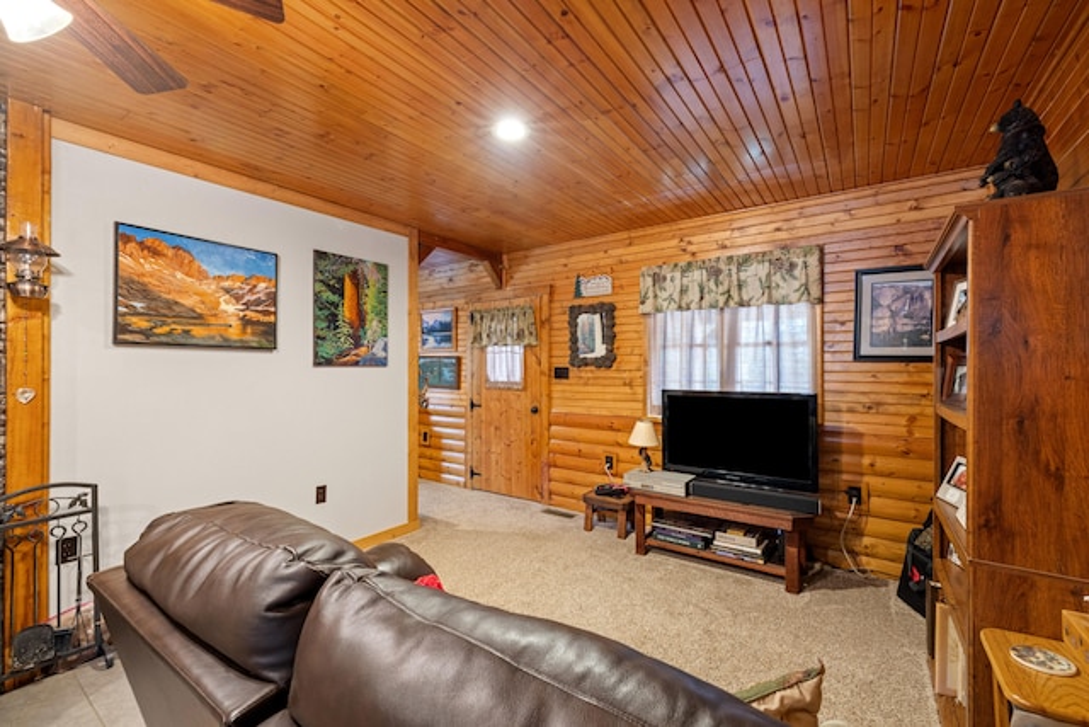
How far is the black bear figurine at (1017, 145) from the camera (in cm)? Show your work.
Edge pixels: (1019, 99), (1019, 195)
Real size: about 29.6 cm
Apparent size = 195 - 99 = 96 px
Focal length: about 500 px
Depth = focal length * real size / apparent size = 500 * 29.6 / 96 = 154.2 cm
